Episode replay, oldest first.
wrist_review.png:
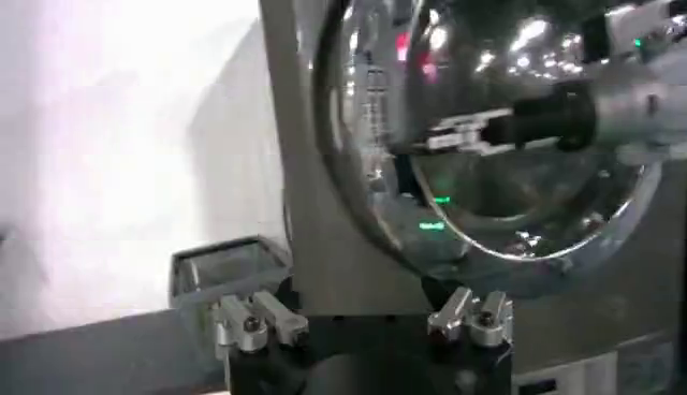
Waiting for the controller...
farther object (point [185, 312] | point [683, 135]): Point [185, 312]
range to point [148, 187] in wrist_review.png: 105.3cm
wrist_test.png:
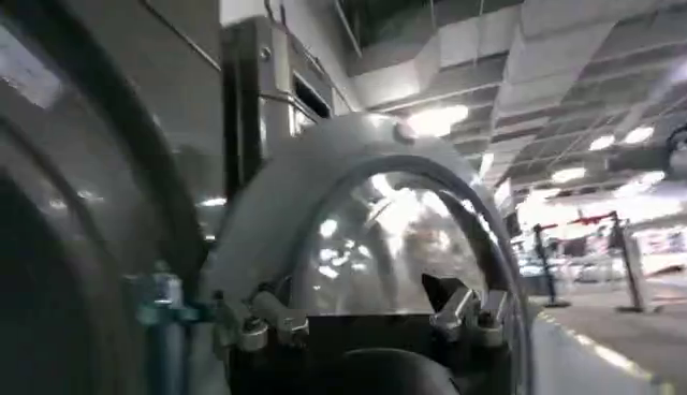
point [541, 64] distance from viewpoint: 484.8cm
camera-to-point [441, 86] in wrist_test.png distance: 568.2cm
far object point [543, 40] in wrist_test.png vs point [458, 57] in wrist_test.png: Point [458, 57] in wrist_test.png
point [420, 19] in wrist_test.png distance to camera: 469.3cm
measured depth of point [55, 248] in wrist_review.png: 100.9cm
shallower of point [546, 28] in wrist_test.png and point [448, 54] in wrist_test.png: Point [546, 28] in wrist_test.png
